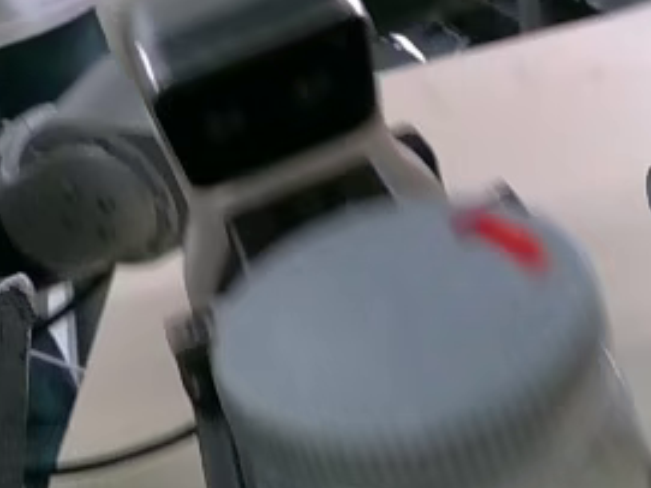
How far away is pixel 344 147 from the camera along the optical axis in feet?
0.653

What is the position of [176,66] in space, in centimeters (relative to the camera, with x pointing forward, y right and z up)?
(16.7, -2.7, 3.2)

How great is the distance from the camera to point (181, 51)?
0.168 metres

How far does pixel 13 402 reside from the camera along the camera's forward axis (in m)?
0.096

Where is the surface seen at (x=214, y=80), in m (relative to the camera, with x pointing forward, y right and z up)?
(0.170, -0.020, 0.030)

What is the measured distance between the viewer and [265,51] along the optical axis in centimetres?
17.1

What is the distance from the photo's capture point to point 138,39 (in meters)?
0.171

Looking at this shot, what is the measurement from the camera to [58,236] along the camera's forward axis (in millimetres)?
316

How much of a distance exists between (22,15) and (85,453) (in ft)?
2.661

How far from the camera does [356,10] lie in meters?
0.176

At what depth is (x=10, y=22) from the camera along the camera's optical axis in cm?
105.8

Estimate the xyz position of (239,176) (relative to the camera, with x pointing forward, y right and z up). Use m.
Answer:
(0.195, -0.018, 0.014)

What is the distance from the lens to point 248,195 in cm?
19.9
